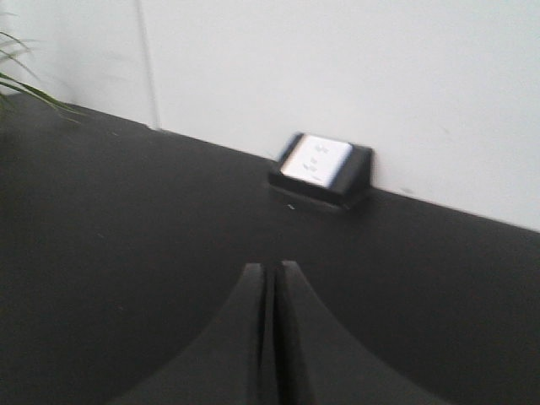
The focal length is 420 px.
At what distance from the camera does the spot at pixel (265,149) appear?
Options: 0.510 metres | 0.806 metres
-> 0.806 metres
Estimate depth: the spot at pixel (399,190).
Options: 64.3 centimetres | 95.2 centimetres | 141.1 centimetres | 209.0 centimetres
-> 64.3 centimetres
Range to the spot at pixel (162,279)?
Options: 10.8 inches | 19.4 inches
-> 19.4 inches
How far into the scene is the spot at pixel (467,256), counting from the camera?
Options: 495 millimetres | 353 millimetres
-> 495 millimetres
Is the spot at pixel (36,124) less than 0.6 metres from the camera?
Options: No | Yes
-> No
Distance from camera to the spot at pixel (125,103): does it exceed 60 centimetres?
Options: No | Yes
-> Yes
